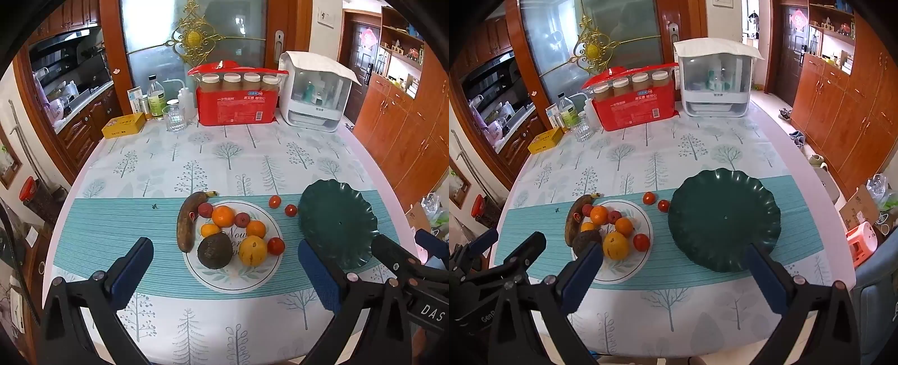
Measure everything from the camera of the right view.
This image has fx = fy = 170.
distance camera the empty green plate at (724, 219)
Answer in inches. 14.0
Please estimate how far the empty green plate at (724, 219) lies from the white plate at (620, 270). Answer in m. 0.241
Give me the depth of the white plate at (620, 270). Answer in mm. 304
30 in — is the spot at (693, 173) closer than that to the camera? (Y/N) Y
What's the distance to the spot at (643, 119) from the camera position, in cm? 58.3
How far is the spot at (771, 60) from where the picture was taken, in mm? 1946
